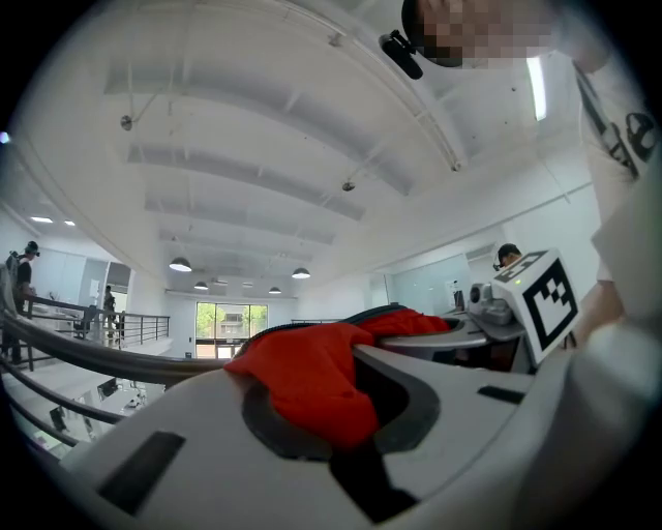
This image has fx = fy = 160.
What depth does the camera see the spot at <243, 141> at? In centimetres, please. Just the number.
192.1
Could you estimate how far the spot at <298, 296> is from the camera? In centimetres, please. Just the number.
705.8
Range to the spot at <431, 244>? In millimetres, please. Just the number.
2701
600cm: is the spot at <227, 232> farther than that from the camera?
no
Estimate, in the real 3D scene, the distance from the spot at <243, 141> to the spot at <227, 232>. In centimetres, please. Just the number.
285.2
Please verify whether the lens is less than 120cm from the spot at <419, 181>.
no
